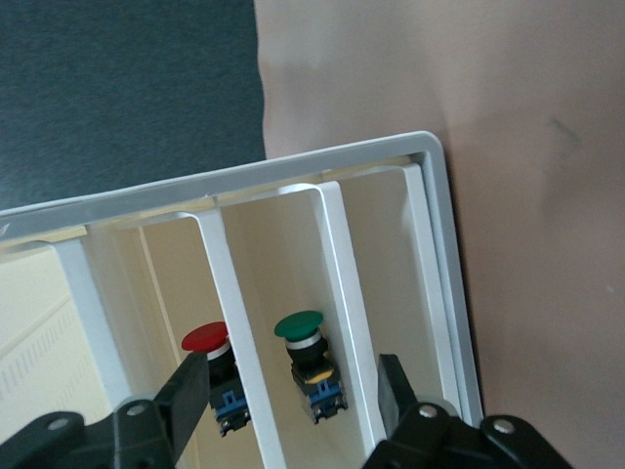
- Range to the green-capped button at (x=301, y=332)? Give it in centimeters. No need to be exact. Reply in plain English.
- The distance between the lens and the green-capped button at (x=301, y=332) is 28 centimeters.
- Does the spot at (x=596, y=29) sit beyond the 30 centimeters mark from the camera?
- no
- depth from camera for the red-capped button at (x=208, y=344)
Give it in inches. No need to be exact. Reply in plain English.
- The red-capped button at (x=208, y=344) is at a depth of 11 inches.
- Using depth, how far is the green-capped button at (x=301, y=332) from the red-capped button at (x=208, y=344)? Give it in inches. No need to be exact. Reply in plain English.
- In the real scene, the green-capped button at (x=301, y=332) and the red-capped button at (x=208, y=344) are separated by 3 inches, point to point.
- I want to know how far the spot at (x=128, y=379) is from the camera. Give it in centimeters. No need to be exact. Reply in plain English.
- From the viewpoint of this photo, the spot at (x=128, y=379) is 20 centimeters away.
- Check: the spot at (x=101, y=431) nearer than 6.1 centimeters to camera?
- no
